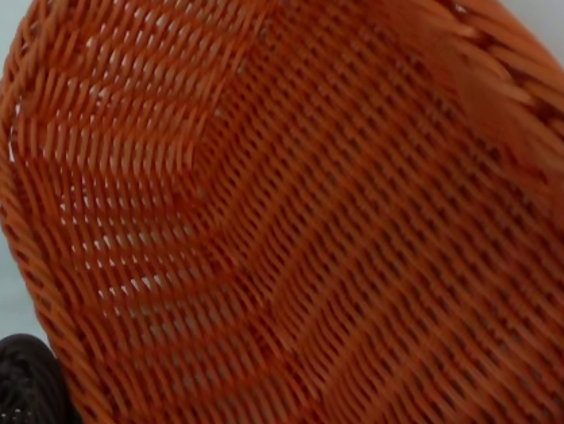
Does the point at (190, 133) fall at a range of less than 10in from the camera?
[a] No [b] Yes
a

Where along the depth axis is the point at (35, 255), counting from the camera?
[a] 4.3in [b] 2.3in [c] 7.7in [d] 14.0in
d

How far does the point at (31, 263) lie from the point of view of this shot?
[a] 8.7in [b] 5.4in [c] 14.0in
c

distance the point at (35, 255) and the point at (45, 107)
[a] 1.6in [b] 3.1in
b

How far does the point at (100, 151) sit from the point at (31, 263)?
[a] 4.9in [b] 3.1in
b

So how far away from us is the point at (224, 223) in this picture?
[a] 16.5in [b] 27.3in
a

